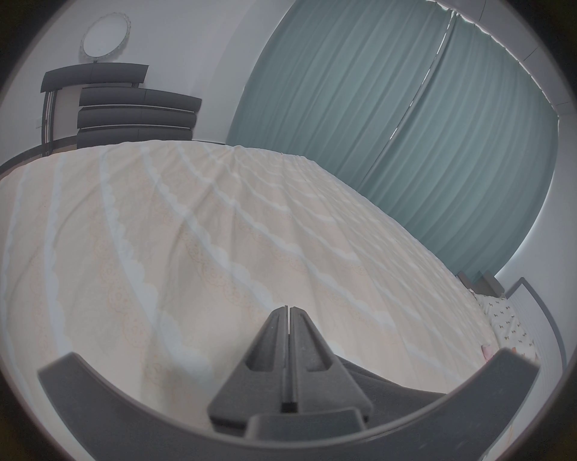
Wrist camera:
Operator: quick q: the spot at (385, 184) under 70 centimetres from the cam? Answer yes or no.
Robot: no
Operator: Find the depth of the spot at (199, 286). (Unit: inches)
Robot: 4.3 inches
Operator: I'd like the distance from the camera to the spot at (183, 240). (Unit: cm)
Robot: 13.4 centimetres
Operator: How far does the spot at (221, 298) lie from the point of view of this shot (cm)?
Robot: 11.1 centimetres
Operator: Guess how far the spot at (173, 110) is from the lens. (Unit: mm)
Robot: 1062 millimetres
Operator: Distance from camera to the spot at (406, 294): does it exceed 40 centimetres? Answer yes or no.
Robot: no
